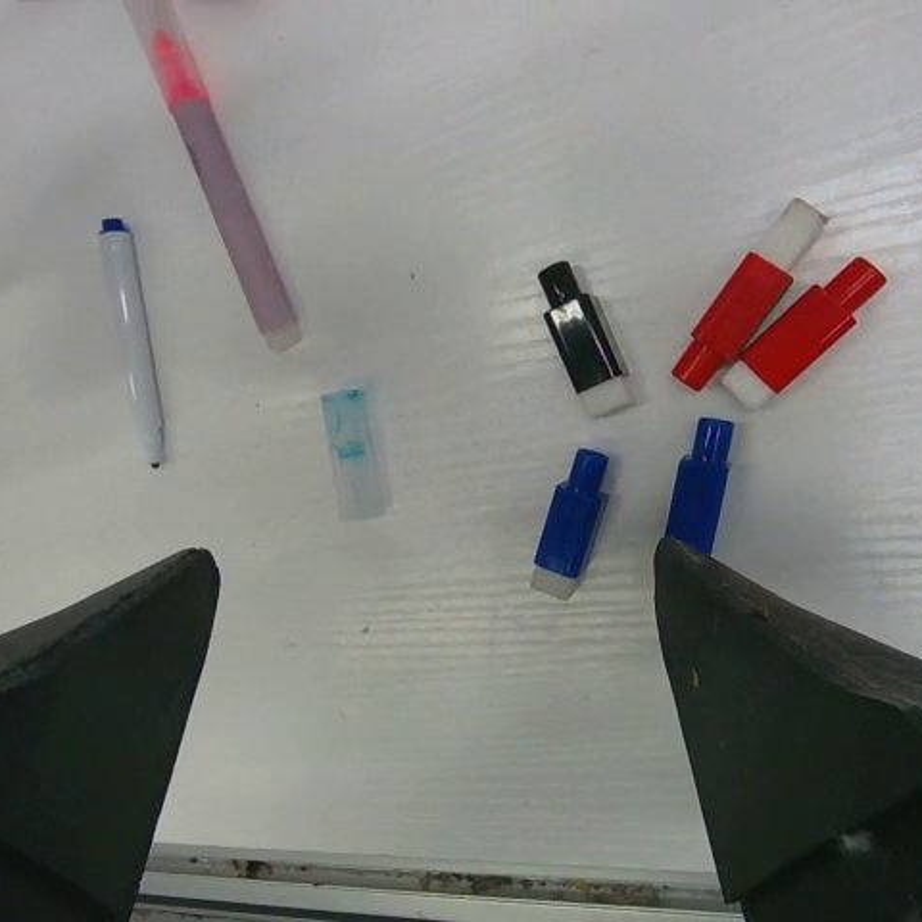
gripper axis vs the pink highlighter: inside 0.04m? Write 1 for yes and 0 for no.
0
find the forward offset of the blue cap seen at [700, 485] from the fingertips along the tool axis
0.035m in the pointing direction.
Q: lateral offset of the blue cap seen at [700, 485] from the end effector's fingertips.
Best guess: 0.065m right.
